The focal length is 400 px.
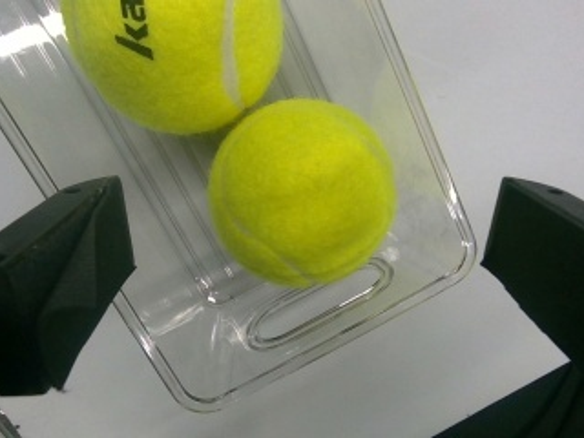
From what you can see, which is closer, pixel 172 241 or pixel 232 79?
pixel 232 79

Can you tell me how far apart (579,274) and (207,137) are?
141mm

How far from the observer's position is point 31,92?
0.158m

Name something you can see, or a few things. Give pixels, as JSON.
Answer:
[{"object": "clear plastic rectangular tray", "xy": [422, 137]}]

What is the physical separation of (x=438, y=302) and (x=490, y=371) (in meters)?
0.054

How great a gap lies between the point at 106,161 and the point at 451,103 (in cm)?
15.8

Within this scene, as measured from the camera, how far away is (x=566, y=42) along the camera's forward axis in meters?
0.188

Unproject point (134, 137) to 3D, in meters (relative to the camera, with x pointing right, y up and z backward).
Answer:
(-0.067, 0.034, -0.166)

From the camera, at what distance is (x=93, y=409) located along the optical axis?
184 mm

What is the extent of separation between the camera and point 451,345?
0.209 metres

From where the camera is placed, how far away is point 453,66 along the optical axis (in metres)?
0.182

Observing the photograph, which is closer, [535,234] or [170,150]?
[535,234]

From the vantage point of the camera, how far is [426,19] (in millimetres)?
176

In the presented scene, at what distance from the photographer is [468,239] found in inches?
7.85

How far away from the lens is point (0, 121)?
158mm

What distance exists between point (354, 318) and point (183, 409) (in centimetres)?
9.5

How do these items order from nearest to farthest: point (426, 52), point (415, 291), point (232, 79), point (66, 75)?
point (232, 79)
point (66, 75)
point (426, 52)
point (415, 291)

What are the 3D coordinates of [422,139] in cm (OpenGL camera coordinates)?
(6.1, 3.7, -18.6)
